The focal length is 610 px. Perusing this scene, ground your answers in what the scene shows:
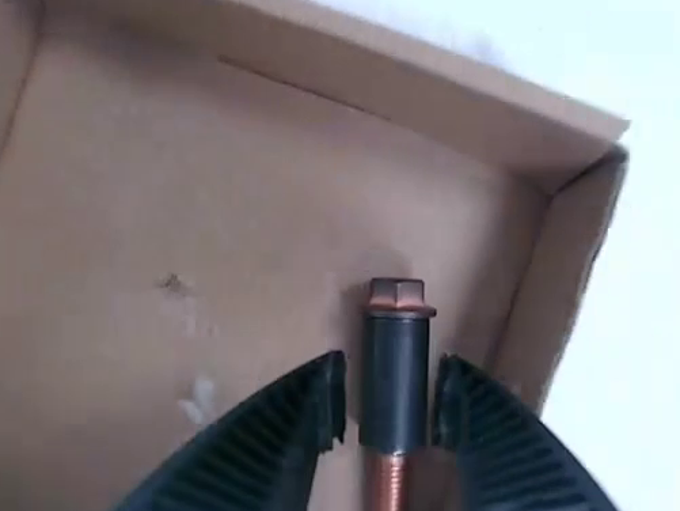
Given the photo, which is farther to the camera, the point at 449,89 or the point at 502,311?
the point at 502,311

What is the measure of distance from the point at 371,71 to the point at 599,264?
0.082 meters

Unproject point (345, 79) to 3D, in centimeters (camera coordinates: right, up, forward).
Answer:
(0.1, 4.2, 14.8)

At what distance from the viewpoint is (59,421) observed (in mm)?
171

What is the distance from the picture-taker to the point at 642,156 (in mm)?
163

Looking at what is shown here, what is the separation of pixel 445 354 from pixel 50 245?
11.0 centimetres

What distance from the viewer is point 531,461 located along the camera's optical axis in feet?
0.300

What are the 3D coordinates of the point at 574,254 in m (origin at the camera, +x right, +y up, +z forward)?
(0.052, 0.000, 0.134)

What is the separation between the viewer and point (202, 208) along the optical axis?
0.553 ft

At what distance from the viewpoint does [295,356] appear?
6.56 inches

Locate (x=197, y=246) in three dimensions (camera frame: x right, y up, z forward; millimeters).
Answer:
(-38, 2, 169)

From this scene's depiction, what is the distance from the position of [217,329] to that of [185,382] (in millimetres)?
17

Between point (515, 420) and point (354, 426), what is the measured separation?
0.230 feet

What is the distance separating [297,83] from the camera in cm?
16.4

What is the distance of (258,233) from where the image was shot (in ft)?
0.550

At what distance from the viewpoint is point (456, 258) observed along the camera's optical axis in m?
0.164

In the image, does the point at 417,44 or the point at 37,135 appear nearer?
the point at 417,44

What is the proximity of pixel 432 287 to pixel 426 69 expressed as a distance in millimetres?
61

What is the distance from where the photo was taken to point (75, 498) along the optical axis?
17.0 centimetres

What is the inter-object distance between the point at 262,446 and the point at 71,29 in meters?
0.129

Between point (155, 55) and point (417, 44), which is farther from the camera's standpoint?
point (155, 55)
